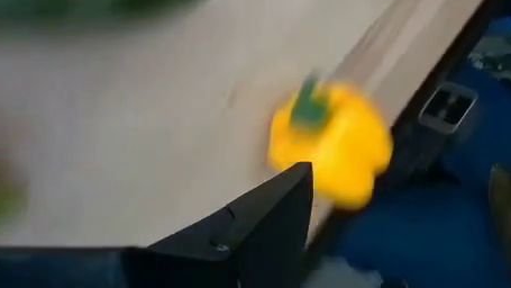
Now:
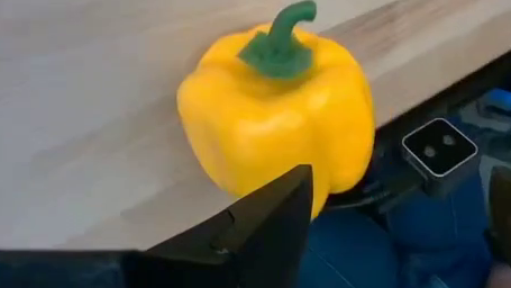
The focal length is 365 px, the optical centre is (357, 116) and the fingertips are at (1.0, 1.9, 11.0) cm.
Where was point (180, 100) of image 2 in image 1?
[270, 162]
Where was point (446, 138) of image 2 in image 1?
[449, 100]
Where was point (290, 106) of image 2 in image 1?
[325, 138]
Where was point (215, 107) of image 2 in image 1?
[288, 158]
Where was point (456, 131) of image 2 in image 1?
[453, 90]
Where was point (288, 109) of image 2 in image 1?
[324, 141]
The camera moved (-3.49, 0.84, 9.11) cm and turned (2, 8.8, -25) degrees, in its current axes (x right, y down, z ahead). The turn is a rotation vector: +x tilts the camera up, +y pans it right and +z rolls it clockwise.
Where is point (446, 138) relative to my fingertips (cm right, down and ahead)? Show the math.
In image 1: (449, 100)
Lens distortion: small
Corrected for the turn = (449, 100) rotated by (-2, -8.8, 25) degrees = (388, 140)
Shift in x = 388 - 446 = -58 px
Pixels from centre = 388 - 357 = 31 px
Depth = (focal length * move right - pixels from centre * move ahead) / shift = (365 * (-3.49) - 31 * 9.11) / (-58) = (-1273.85 - 282.41) / (-58) = -1556.26 / (-58) = 26.8 cm
Right of the camera = (x - centre x) * depth / focal length = (446 - 357) * 26.8 / 365 = 6.5 cm
Down from the camera = (y - centre y) * depth / focal length = (138 - 116) * 26.8 / 365 = 1.6 cm
From the fingertips = (right, down, depth) - fingertips = (6.5, 1.6, 26.8) - (1.0, 1.9, 11.0) = (5.5, -0.3, 15.8) cm
Is that point where the fingertips would close? no
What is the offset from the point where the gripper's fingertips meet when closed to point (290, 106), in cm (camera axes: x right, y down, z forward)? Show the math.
In image 1: (325, 138)
Lens distortion: small
Corrected for the turn = (325, 138) rotated by (-2, -8.8, 25) degrees = (260, 123)
Shift in x = 260 - 290 = -30 px
Pixels from centre = 260 - 357 = -97 px
Depth = (focal length * move right - pixels from centre * move ahead) / shift = (365 * (-3.49) - (-97) * 9.11) / (-30) = (-1273.85 - (-883.67)) / (-30) = -390.18 / (-30) = 13.0 cm
Right of the camera = (x - centre x) * depth / focal length = (290 - 357) * 13.0 / 365 = -2.4 cm
Down from the camera = (y - centre y) * depth / focal length = (106 - 116) * 13.0 / 365 = -0.4 cm
From the fingertips = (right, down, depth) - fingertips = (-2.4, -0.4, 13.0) - (1.0, 1.9, 11.0) = (-3.4, -2.3, 2.0) cm
Is that point where the fingertips would close? no
